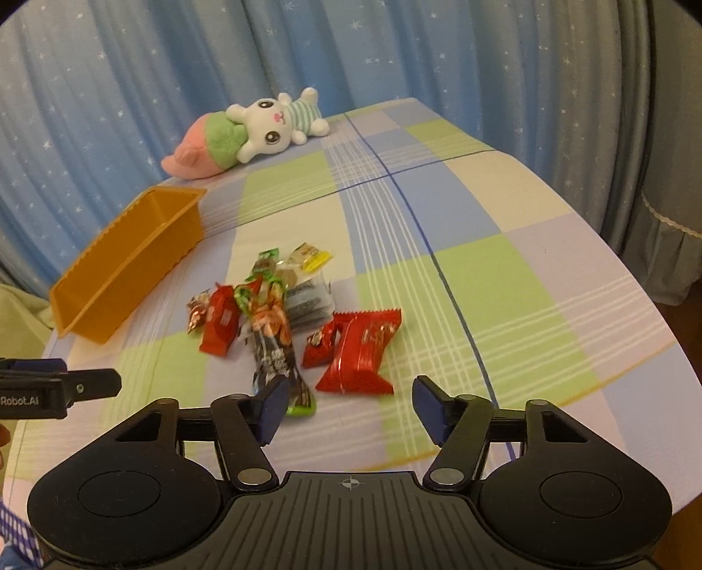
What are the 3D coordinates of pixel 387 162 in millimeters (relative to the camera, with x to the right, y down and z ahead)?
(52, -201, 437)

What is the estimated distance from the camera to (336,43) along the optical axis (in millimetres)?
609

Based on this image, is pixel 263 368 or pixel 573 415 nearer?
pixel 573 415

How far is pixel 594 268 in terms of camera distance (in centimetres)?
22.7

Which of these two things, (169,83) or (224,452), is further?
(169,83)

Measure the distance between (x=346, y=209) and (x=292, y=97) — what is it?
1.728 ft

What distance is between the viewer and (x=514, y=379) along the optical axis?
0.193m

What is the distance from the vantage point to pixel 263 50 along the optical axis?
1.921ft

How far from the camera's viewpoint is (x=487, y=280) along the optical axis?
0.833 feet

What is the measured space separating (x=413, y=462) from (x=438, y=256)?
0.591 ft

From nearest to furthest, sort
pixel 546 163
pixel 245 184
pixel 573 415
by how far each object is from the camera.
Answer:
1. pixel 573 415
2. pixel 245 184
3. pixel 546 163

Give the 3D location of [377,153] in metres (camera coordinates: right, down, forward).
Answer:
(0.042, -0.230, 0.466)

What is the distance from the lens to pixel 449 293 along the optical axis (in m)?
0.258

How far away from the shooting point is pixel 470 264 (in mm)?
271

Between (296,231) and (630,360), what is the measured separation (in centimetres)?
35.9

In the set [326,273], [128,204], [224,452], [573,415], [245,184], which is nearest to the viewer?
[224,452]

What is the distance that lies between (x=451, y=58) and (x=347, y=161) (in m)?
0.569

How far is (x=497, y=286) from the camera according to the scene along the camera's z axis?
0.811 feet

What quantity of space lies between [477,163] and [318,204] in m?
0.216

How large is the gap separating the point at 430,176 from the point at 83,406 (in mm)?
511

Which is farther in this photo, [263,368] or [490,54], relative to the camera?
[490,54]

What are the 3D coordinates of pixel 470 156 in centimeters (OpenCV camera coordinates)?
(16.4, -20.2, 39.8)

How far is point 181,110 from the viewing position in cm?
68.0
